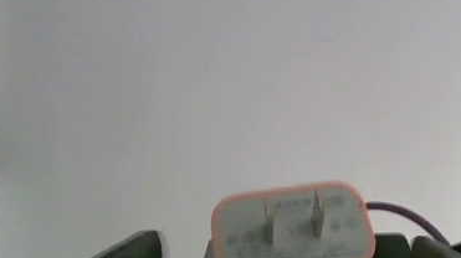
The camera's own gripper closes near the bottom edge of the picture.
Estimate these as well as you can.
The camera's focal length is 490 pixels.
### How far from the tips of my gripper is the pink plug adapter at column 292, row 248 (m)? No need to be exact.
approximately 0.03 metres

